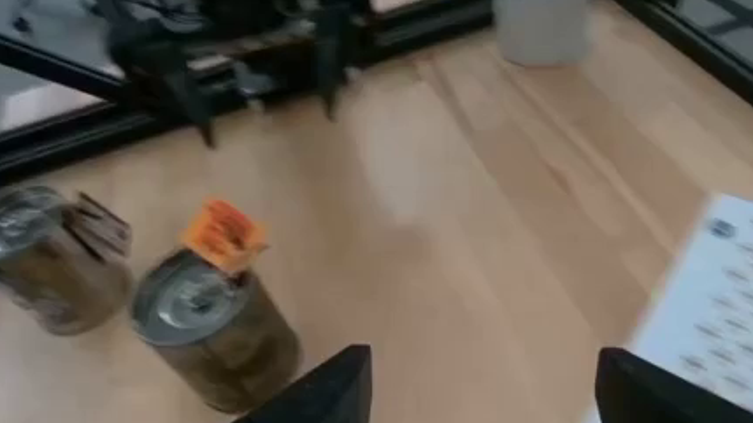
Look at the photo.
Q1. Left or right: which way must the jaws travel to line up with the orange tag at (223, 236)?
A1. Confirmed: left.

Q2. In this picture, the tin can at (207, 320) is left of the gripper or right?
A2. Hmm, left.

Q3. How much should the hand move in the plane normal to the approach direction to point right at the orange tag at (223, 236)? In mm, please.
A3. Go 141 millimeters to the left and 44 millimeters down.

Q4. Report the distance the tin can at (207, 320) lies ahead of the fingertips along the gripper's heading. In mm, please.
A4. About 195 millimeters.

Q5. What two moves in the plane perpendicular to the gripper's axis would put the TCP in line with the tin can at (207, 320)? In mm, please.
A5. The in-plane displacement from the gripper axis to the tin can at (207, 320) amounts to 141 millimeters to the left and 82 millimeters down.

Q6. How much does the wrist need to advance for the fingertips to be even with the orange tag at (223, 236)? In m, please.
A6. 0.236 meters in the pointing direction.

